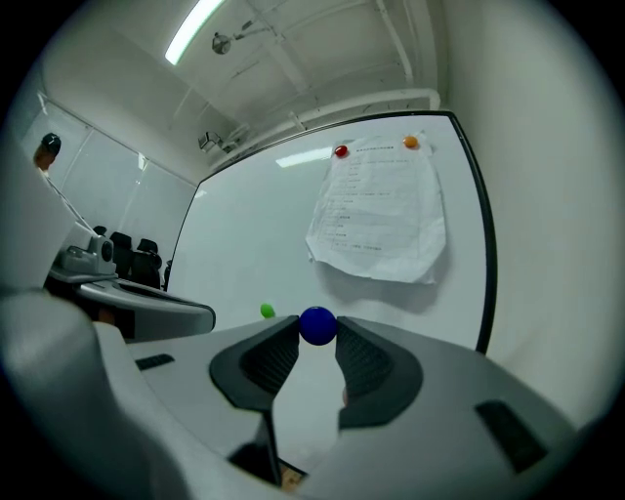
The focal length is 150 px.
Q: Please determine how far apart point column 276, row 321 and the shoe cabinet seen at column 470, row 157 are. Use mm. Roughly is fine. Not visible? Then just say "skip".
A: skip
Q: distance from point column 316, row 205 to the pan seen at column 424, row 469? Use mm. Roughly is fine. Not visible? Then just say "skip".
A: skip
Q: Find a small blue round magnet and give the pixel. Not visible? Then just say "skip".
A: column 317, row 325
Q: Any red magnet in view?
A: yes
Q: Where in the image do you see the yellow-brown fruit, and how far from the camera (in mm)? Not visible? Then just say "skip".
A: skip
